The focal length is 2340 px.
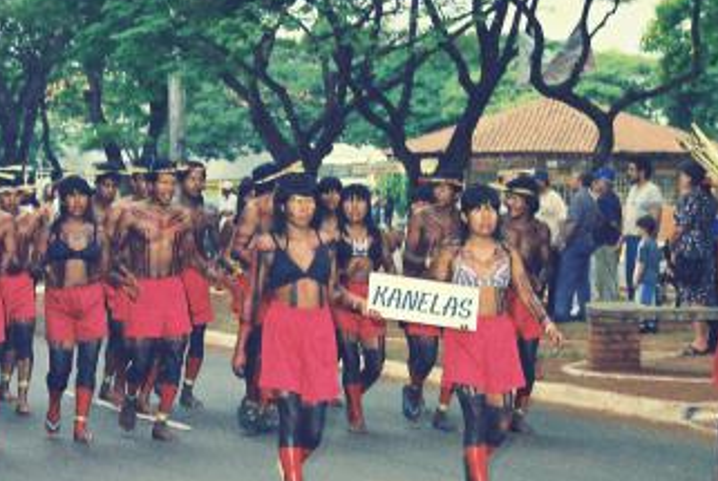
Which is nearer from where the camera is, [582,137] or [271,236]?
[271,236]

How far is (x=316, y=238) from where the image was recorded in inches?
505

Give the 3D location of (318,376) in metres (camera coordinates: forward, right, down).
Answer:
(12.33, -0.21, 0.72)

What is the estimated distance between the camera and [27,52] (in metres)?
47.8

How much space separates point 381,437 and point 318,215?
362 centimetres

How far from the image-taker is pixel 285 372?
1236 cm

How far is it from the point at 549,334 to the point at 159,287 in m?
4.16

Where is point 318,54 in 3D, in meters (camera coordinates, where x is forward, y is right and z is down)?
(35.14, -0.60, -2.77)

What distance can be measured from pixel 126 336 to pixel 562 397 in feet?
16.0

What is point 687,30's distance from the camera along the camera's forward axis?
152ft

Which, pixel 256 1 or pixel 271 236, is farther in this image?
pixel 256 1

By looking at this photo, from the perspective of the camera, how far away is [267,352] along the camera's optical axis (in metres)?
12.5

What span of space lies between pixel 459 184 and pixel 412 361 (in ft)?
4.54

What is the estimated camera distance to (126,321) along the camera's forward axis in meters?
16.3

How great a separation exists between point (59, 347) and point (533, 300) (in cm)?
501

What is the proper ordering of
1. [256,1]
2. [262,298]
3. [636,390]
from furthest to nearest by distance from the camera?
[256,1]
[636,390]
[262,298]

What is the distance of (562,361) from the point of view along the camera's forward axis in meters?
22.7

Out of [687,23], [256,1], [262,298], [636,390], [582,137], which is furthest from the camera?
[582,137]

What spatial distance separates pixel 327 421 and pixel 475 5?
53.4ft

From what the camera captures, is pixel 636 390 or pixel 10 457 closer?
pixel 10 457

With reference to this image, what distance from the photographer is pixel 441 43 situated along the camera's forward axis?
33.5m

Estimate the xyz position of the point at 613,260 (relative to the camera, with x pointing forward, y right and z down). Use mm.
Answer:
(28354, 3073, 245)

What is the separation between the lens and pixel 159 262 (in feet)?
53.3
